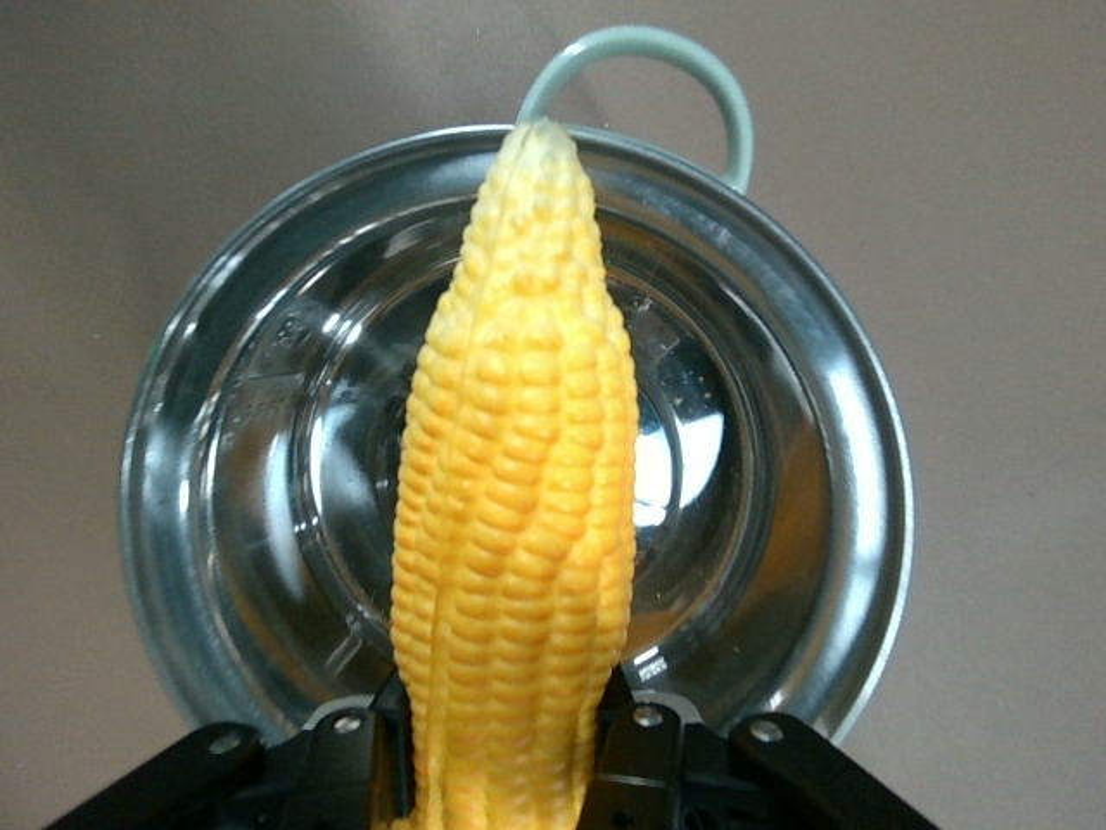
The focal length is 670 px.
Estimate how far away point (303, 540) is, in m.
0.212
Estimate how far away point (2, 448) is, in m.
0.334
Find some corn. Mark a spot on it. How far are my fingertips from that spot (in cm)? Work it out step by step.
Where the fingertips would meet: pixel (513, 661), depth ≈ 16.4 cm
Corn: pixel (512, 561), depth ≈ 11.2 cm
Forward = object depth - fingertip depth = 11.2 - 16.4 = -5.2 cm
Right of the fingertips ≈ 0.3 cm
Down from the fingertips ≈ -3.6 cm
Straight-line distance = √(forward² + right² + down²) = √((-5.2)² + 0.3² + (-3.6)²) = 6.3 cm
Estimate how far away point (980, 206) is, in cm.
30.6
